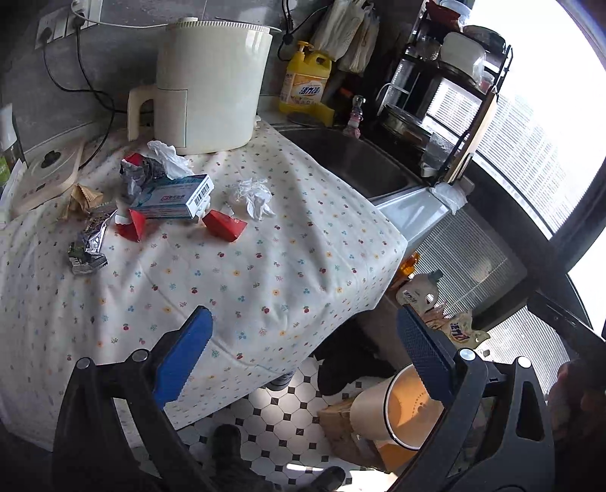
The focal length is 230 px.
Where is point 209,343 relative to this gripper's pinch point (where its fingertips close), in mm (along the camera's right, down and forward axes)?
(-88, 61, 62)

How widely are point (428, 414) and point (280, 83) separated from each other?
3.539ft

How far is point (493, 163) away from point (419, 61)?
0.43m

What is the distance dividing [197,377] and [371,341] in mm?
1165

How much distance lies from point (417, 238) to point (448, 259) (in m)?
0.53

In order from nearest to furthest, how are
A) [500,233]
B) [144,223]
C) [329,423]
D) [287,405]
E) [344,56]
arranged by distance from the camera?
[144,223] → [344,56] → [500,233] → [329,423] → [287,405]

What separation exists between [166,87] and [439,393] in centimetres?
45.1

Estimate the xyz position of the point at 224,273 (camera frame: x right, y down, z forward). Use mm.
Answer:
(-87, 35, 248)

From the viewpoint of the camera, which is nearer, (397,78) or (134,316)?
(134,316)

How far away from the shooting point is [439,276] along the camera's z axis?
807 millimetres

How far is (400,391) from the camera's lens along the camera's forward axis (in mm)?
589

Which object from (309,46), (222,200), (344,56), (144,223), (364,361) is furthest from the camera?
(364,361)

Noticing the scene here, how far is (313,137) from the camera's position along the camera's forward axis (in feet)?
2.09

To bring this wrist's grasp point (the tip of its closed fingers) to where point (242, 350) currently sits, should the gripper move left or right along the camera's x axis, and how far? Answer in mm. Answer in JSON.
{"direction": "left", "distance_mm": 58}

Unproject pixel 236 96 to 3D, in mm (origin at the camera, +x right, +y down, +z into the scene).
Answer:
(-113, -249, 329)

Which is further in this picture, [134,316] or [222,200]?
[222,200]

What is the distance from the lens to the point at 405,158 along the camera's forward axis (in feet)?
2.00

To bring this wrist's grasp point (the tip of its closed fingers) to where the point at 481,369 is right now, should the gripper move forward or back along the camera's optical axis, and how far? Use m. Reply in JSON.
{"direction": "back", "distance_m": 0.076}

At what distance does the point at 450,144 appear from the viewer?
1.666ft

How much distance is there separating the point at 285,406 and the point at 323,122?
1.16m

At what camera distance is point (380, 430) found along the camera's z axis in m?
0.38

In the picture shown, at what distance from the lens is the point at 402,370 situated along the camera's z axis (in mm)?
450

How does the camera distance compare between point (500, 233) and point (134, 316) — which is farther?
point (500, 233)

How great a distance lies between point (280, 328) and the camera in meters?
0.23

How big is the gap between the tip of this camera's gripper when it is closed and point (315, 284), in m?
0.14

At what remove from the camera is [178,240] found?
258mm

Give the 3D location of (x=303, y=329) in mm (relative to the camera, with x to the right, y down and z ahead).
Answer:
(1, 102, 260)
